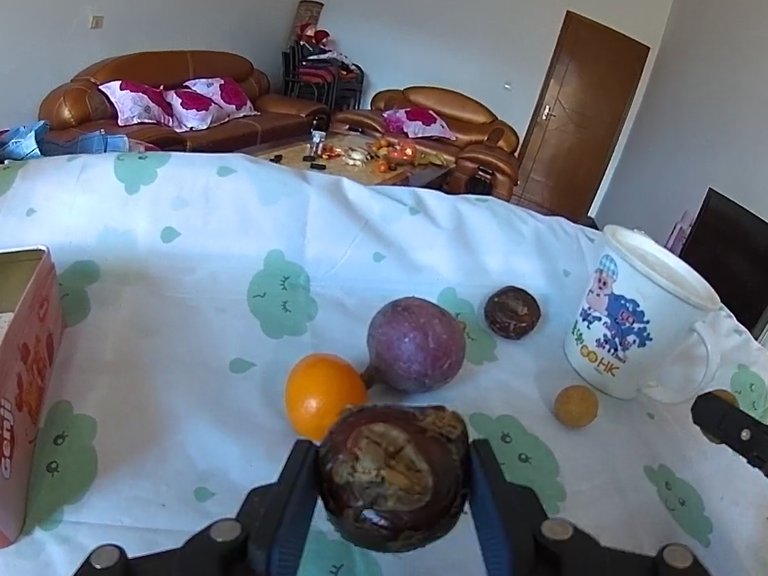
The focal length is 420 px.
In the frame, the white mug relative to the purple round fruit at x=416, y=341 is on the right.
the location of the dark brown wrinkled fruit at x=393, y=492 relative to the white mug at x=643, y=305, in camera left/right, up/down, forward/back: 15.6 cm to the left, 6.1 cm down and 12.7 cm back
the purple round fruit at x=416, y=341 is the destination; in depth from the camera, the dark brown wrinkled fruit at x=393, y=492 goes farther
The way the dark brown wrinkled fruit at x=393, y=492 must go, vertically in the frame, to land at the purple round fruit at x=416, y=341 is up.
